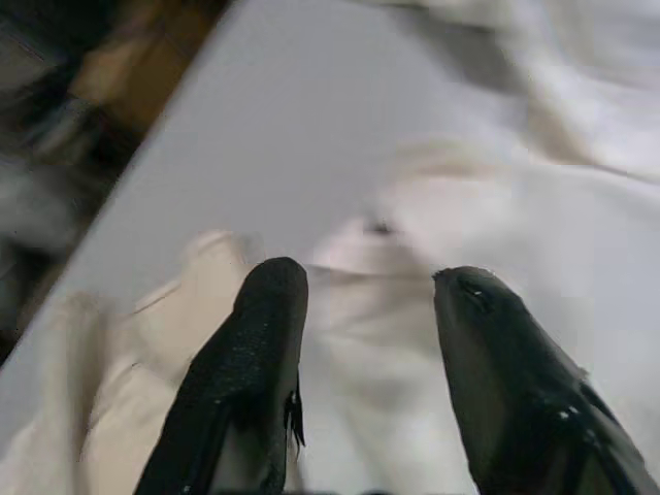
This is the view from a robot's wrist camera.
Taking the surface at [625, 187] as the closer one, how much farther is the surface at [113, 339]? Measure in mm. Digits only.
188
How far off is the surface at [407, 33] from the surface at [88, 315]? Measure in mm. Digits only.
379
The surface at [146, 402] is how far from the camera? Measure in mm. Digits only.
303
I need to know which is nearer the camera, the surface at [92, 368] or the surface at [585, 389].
surface at [585, 389]
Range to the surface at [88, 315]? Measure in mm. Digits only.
388
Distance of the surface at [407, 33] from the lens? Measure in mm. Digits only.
356
